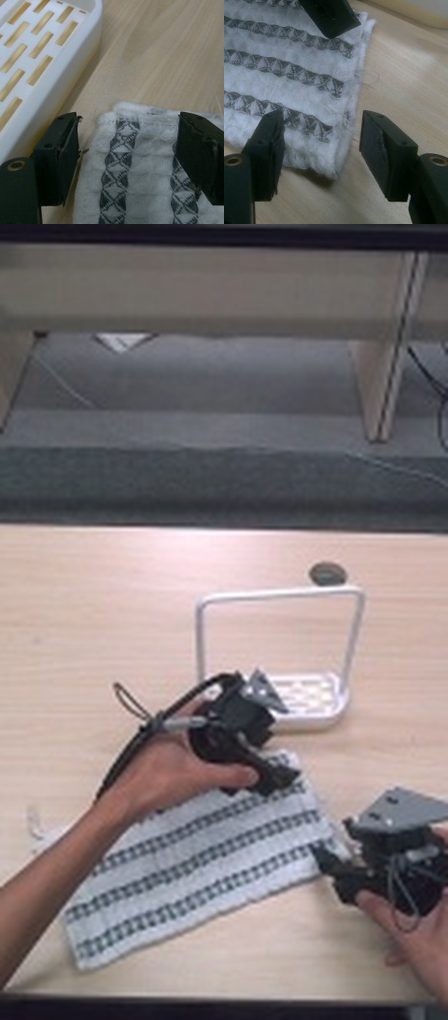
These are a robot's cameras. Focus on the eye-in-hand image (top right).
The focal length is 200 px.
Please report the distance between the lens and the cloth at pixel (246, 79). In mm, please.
126 mm
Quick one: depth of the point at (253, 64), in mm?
133 mm
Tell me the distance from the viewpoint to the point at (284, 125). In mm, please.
112 mm
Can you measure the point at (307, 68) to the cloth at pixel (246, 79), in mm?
41 mm
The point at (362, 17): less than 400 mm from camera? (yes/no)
yes
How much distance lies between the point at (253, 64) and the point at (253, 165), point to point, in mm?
91 mm
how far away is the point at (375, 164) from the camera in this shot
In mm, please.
86 mm
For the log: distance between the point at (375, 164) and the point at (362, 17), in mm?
126 mm
